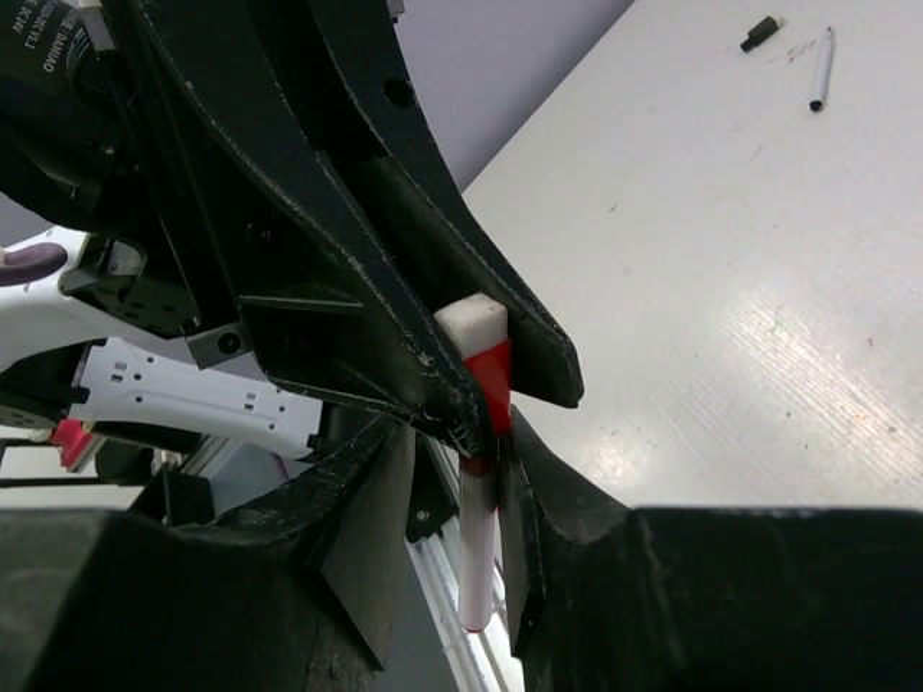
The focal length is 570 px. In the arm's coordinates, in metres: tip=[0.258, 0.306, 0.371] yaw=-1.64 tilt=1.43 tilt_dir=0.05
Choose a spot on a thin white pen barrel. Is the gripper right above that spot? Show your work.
Thin white pen barrel: at (479, 489)
Where the gripper would land: (452, 413)
Error right in the image ≈ 0.014 m
Error up in the image ≈ -0.023 m
Image right, in the arm's axes = (cos(yaw), sin(yaw)) = (cos(-1.64), sin(-1.64)) = (-0.069, -0.998)
Image up, in the arm's axes = (-sin(yaw), cos(yaw)) = (0.998, -0.069)
Move = error right × image right + error up × image up = 0.014 × (-0.069, -0.998) + (-0.023) × (0.998, -0.069) = (-0.024, -0.012) m
Target = tip + move = (0.258, 0.306) + (-0.024, -0.012) = (0.234, 0.294) m
Length of the move = √((-0.024)² + (-0.012)²) = 0.027 m
Lined up (within 0.02 m)? 0.027 ≥ 0.02, so no
